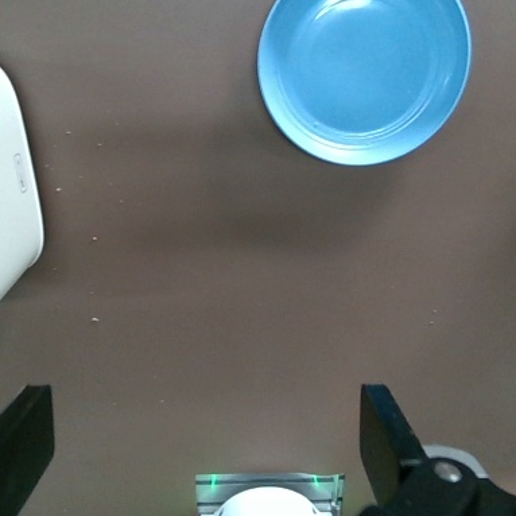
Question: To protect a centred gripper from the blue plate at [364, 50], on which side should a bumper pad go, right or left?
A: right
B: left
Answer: A

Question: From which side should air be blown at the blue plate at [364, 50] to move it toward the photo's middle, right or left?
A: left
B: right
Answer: B

